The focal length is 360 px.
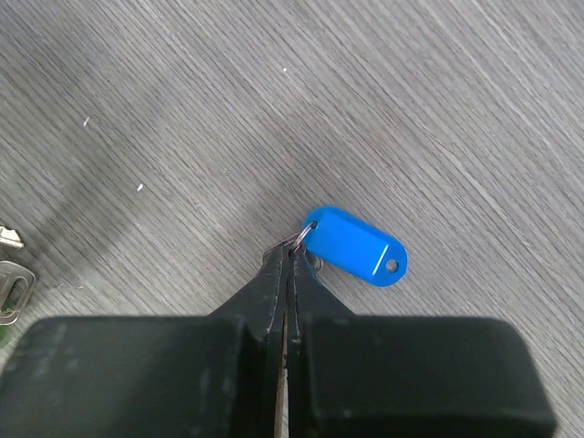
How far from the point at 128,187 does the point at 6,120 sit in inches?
2.18

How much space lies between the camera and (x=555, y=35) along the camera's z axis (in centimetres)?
15.4

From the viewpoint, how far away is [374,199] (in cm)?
15.5

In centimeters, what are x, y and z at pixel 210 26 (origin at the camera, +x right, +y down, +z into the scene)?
(-3.4, -8.0, 14.7)

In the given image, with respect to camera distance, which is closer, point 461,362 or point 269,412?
point 461,362

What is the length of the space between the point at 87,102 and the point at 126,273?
7.3cm

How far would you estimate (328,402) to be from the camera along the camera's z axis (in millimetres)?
30

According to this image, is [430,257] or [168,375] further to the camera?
[430,257]

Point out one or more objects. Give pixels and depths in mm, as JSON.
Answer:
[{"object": "blue key", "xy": [354, 247], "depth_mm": 146}]

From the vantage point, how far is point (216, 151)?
0.492 feet

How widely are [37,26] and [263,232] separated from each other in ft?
0.405

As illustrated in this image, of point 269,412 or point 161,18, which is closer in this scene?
point 269,412

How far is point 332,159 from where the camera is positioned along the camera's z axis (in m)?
0.153

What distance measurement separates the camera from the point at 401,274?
0.151 metres

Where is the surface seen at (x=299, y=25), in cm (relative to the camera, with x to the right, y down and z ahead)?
(0.3, -8.1, 14.8)

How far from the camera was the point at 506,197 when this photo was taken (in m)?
0.157

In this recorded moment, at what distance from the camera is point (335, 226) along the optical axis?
146 millimetres
